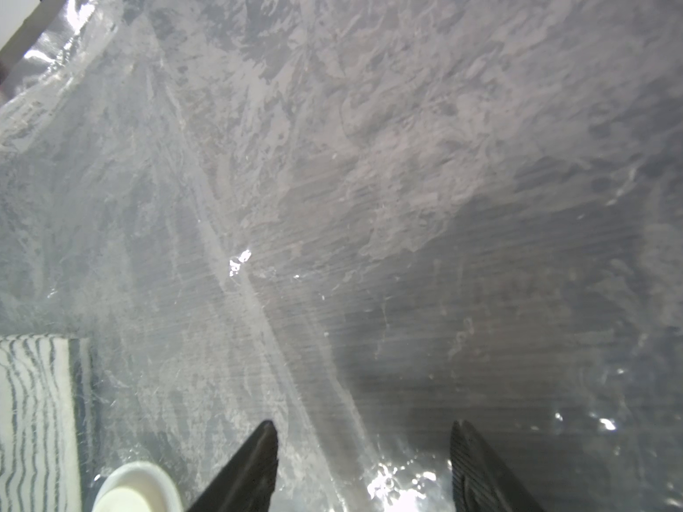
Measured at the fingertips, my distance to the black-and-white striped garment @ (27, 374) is 30.1 cm.
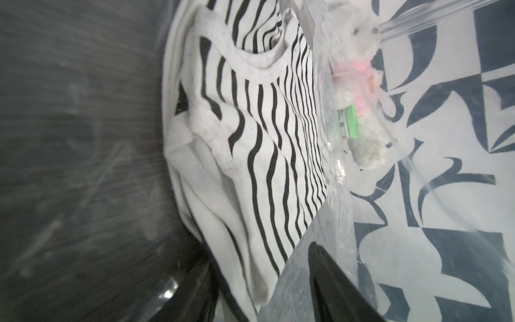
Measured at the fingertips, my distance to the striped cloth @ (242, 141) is 5.9 cm.
